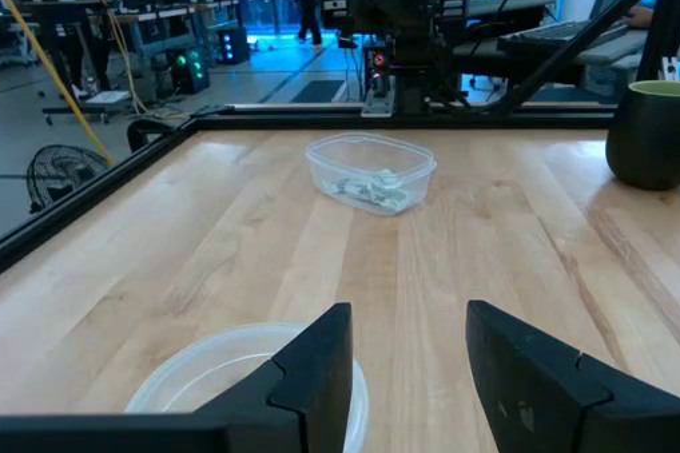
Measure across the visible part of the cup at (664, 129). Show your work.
Physical span ≈ 12.3 cm
Endpoints: (654, 189), (672, 82)
Apparent span = √((672 - 654)² + (189 - 82)²) = 109 px
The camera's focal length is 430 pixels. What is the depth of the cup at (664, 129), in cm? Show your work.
Distance from the camera = focal length × physical span / apparent span = 430 × 12.3 / 109 = 48.5 cm
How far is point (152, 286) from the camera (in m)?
0.352
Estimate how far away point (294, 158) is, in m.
0.603
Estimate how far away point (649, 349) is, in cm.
27.4
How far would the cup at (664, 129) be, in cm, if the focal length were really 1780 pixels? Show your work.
Distance from the camera = focal length × physical span / apparent span = 1780 × 12.3 / 109 = 200.9 cm
